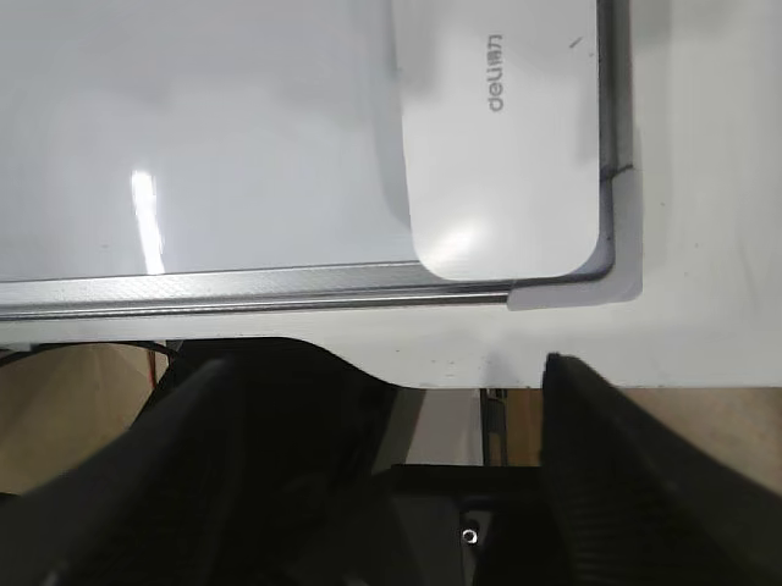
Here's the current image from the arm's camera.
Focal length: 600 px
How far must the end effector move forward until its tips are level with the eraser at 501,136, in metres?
Close to 0.086 m.
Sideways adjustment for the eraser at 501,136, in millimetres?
37 mm right, more or less.
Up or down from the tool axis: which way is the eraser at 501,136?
Move up.
